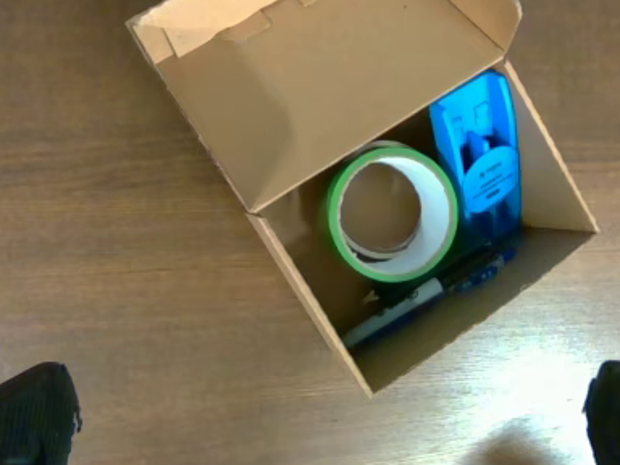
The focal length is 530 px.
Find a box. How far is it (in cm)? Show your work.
Location: (307, 50)
Edges: (248, 209), (508, 45)
Apparent span = √((508 − 248)² + (209 − 45)²) = 307 px
True span ≈ 19.6 cm
Depth = focal length × true span ÷ apparent span = 530 × 19.6 ÷ 307 = 33.8 cm
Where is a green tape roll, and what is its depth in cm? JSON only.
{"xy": [418, 257], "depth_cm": 36.7}
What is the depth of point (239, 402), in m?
0.403
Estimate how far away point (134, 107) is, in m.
0.387
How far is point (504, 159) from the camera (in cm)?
37.3
